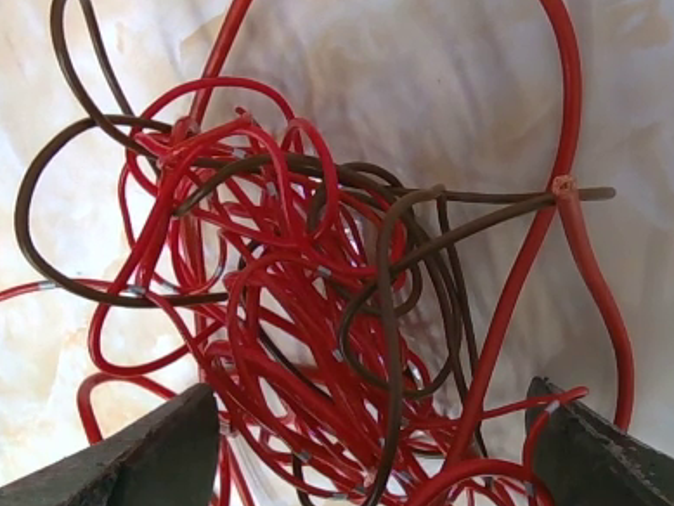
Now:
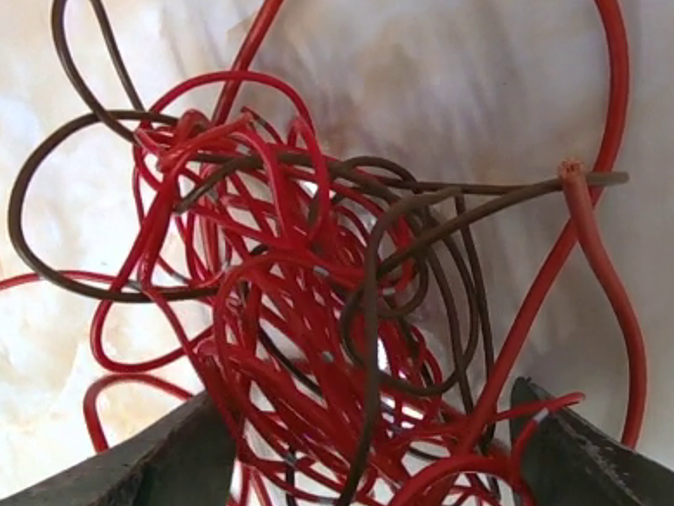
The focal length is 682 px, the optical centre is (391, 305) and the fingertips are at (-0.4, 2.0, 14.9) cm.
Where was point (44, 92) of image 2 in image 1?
[12, 110]
